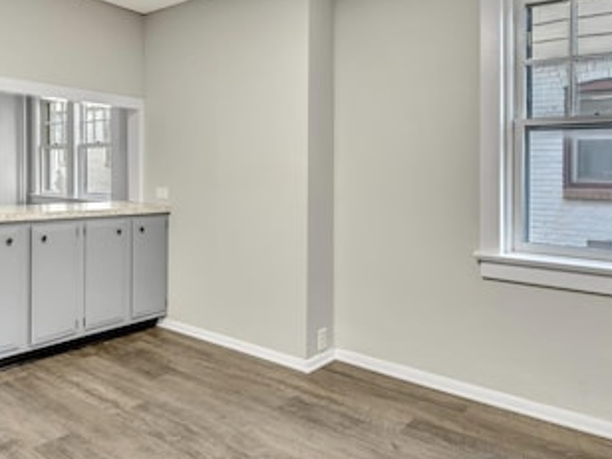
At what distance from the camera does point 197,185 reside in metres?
3.84

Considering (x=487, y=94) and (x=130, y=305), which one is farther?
(x=130, y=305)

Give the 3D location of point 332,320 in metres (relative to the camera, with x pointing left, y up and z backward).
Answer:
(-0.14, -0.58, -3.66)

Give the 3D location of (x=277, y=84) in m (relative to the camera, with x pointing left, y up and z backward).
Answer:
(0.21, 0.95, -3.38)

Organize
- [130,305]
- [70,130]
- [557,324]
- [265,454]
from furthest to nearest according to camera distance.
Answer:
[70,130], [130,305], [557,324], [265,454]

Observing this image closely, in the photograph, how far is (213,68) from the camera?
3659 mm

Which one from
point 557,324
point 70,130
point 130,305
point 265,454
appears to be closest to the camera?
point 265,454

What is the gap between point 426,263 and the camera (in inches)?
131

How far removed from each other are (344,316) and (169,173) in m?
1.67

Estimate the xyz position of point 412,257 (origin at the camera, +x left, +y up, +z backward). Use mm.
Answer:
(-594, -145, -3357)

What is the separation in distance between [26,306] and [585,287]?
3.07 meters

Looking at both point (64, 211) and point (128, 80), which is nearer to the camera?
point (64, 211)

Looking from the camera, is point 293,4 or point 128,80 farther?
point 128,80

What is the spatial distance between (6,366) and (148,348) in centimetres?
91

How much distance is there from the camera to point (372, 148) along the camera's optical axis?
11.2 feet

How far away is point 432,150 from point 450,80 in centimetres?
40

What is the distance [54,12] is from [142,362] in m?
2.45

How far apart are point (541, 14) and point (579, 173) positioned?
866 mm

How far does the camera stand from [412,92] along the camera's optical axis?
3.26 metres

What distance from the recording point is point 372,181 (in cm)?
344

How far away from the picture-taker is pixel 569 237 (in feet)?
10.1

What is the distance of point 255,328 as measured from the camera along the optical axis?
11.9 feet

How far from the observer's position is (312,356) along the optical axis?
3472 millimetres
